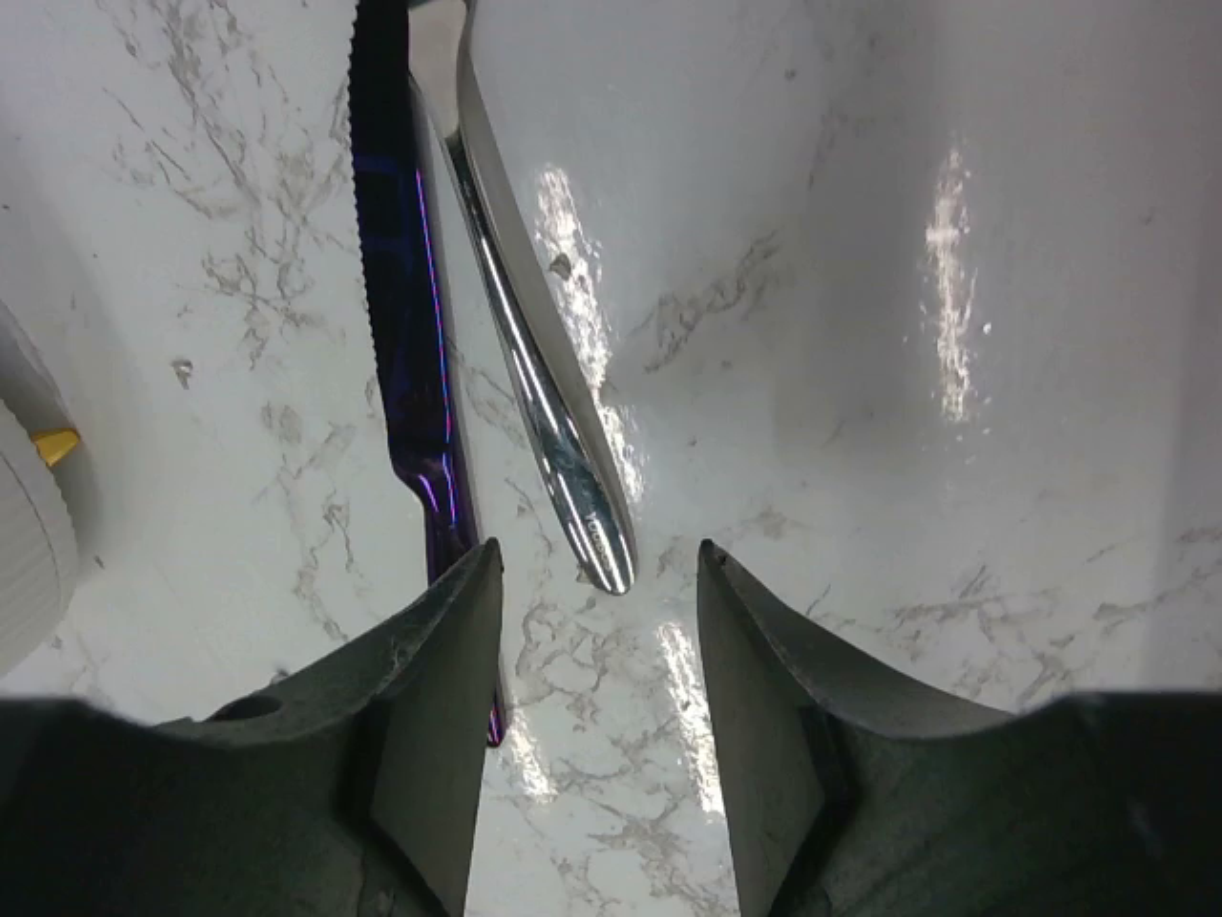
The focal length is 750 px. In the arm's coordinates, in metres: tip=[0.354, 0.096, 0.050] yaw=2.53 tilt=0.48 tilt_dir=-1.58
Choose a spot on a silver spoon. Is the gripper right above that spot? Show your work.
Silver spoon: at (548, 383)
Where the gripper would land: (644, 474)
Gap right in the image ≈ -0.022 m
Gap up in the image ≈ 0.023 m
Image right, in the arm's axes = (cos(yaw), sin(yaw)) = (cos(2.53), sin(2.53)) = (-0.819, 0.574)
Image up, in the arm's axes = (-sin(yaw), cos(yaw)) = (-0.574, -0.819)
Move = gap right · image right + gap up · image up = -0.022 · (-0.819, 0.574) + 0.023 · (-0.574, -0.819) = (0.005, -0.031) m
Target = tip + move = (0.354, 0.096) + (0.005, -0.031) = (0.359, 0.065) m
Length of the move = √(0.005² + (-0.031)²) = 0.031 m
Lined up (within 0.02 m)? 0.031 ≥ 0.02, so no
